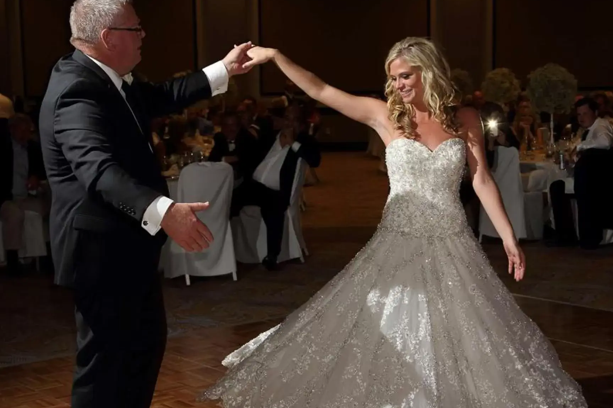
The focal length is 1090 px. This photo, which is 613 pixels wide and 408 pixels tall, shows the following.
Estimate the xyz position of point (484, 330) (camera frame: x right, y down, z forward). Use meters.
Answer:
(0.61, 0.43, 3.70)

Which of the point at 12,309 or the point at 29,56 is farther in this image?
the point at 29,56

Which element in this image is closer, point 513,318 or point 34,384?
point 513,318

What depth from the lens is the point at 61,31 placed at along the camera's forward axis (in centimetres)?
1781

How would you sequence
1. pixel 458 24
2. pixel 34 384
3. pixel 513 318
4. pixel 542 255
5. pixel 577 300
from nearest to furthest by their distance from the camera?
pixel 513 318 → pixel 34 384 → pixel 577 300 → pixel 542 255 → pixel 458 24

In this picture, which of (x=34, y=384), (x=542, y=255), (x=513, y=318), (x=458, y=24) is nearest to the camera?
(x=513, y=318)

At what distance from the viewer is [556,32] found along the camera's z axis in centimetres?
1793

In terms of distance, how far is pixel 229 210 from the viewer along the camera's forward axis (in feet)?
23.8

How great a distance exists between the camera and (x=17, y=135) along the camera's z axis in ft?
25.2

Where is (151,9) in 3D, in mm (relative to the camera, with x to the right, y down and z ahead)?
(-2522, -3161, 17833)

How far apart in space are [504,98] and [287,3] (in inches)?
322

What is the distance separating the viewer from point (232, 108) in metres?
11.0

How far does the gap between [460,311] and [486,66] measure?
14.8 metres

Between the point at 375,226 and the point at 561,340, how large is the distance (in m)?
4.06

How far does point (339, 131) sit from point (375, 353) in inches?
577

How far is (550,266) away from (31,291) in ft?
11.5

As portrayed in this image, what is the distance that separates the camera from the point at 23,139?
7703 mm

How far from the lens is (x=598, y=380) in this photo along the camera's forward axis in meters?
4.63

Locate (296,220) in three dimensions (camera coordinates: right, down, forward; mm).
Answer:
(-68, 120, 7764)

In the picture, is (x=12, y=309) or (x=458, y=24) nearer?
(x=12, y=309)

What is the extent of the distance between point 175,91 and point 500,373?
1438 millimetres

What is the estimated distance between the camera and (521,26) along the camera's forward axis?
1795 cm

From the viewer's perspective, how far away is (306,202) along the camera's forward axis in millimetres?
11267
